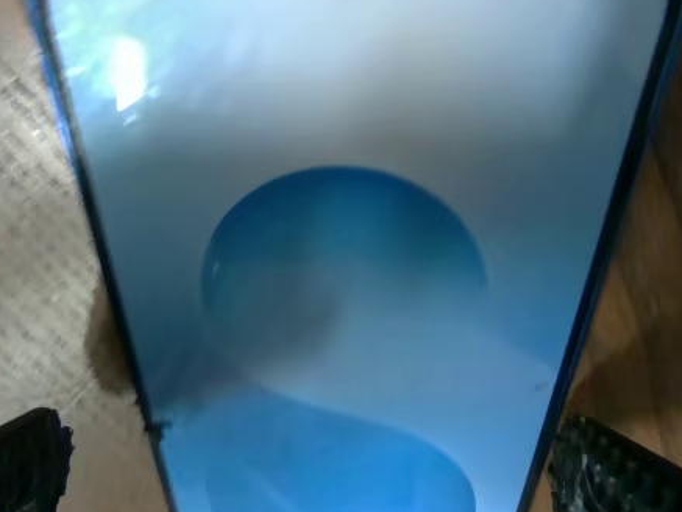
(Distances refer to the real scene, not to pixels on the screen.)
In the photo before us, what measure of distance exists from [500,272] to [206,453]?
6.7cm

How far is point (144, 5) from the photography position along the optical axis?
0.061m

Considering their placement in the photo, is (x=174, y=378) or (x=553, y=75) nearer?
(x=553, y=75)

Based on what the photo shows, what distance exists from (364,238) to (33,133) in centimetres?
5.3

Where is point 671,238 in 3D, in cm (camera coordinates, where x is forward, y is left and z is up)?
(8.3, -5.2, 0.3)

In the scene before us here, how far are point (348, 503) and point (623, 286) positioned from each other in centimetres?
7.0

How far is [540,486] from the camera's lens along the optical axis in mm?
115

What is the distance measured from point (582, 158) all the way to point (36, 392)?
0.360 ft

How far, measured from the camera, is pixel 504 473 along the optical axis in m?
0.101

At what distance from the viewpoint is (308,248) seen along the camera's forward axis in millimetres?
77

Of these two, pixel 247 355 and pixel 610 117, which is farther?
pixel 247 355

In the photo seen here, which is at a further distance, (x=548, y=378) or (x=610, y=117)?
(x=548, y=378)

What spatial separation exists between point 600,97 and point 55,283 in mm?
90

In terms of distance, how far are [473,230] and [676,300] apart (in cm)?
4.2

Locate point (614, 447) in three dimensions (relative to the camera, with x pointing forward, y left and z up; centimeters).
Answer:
(8.0, -4.2, -3.0)

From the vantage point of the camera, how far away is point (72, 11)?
61 millimetres

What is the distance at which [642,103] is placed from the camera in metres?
0.067

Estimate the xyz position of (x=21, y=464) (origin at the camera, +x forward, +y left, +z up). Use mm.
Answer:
(78, 52, -34)

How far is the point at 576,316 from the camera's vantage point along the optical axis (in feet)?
0.268

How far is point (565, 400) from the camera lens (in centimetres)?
10.3

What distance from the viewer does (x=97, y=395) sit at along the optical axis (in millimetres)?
102
